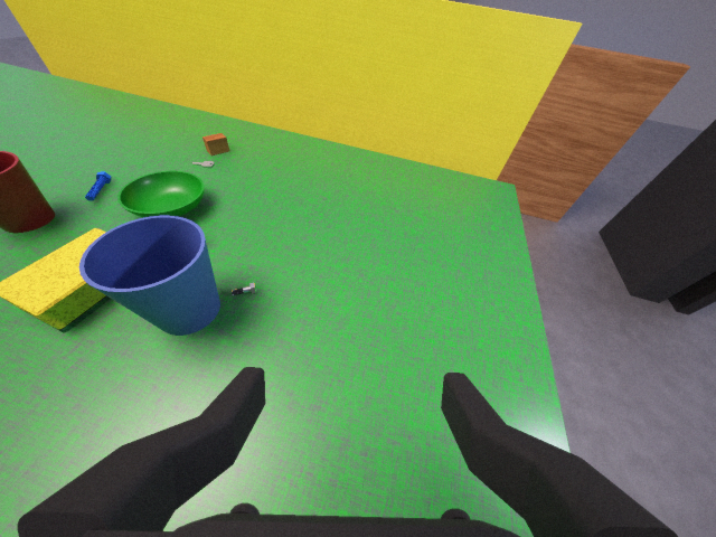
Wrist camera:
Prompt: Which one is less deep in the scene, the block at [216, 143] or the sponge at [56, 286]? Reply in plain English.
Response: The sponge is in front.

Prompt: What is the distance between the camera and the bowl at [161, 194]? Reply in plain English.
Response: I'd say 16.3 inches.

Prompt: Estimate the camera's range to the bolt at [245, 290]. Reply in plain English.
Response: I'd say 12.2 inches.

